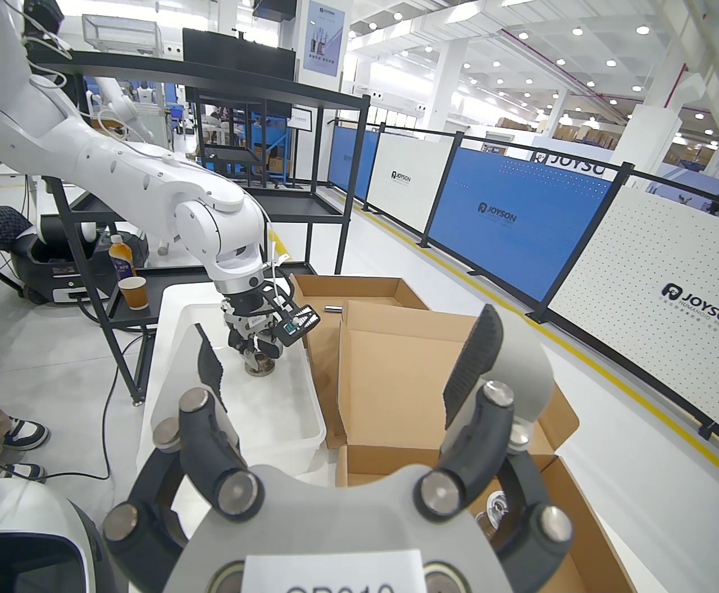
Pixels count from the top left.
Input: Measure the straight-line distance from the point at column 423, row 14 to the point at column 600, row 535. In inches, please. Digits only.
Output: 217.6
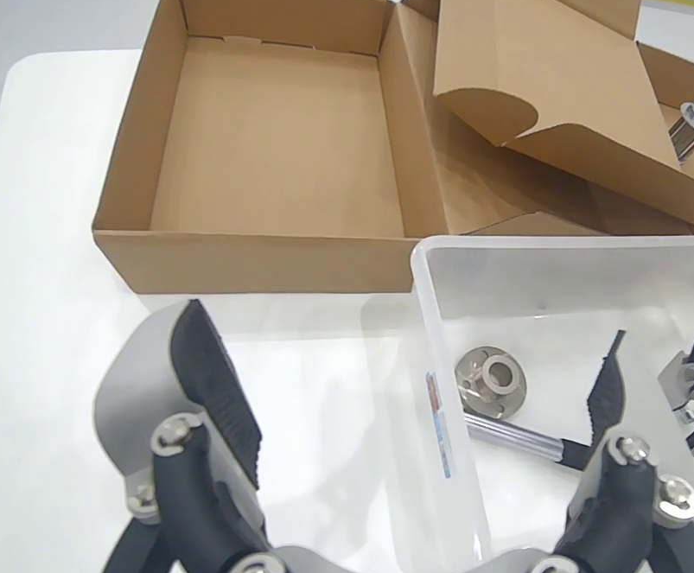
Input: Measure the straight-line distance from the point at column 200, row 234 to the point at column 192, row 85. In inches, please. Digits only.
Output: 9.4
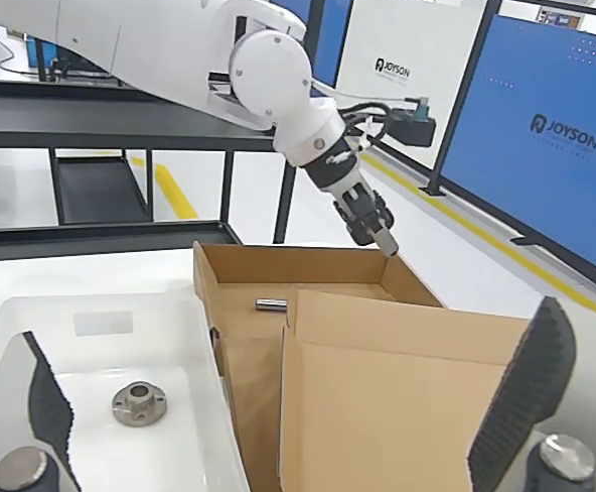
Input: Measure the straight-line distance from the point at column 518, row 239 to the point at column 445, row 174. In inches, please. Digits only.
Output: 26.0
